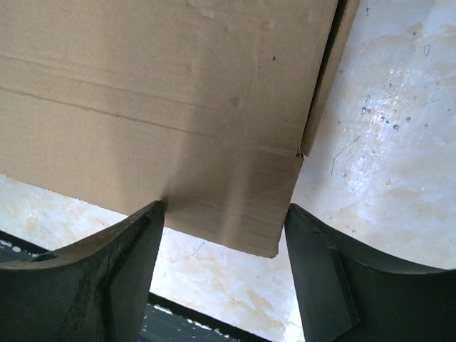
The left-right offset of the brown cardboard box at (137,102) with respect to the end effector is 39 mm left.
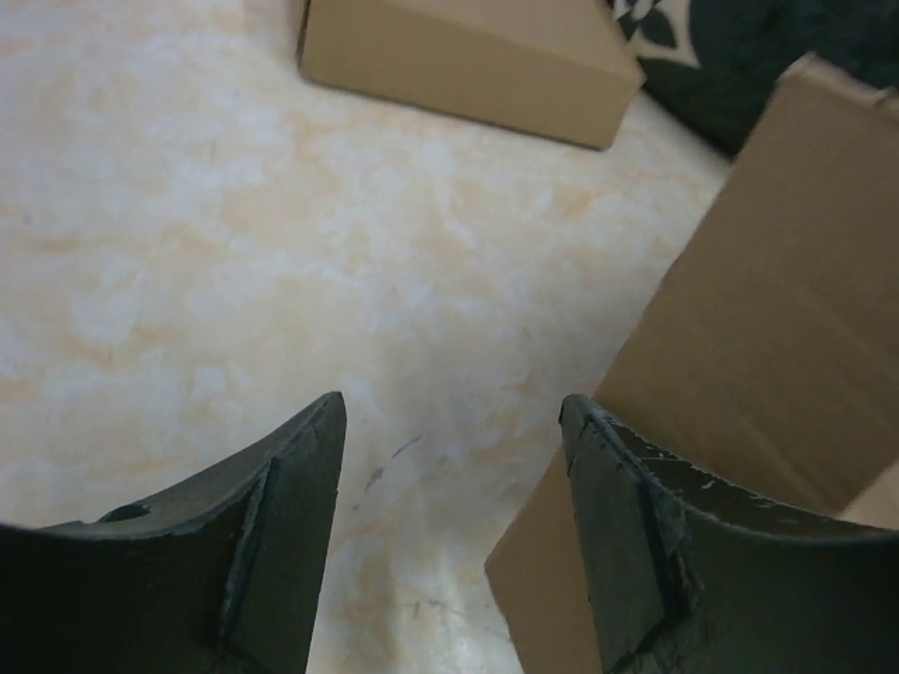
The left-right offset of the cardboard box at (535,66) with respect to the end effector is 54 mm right.
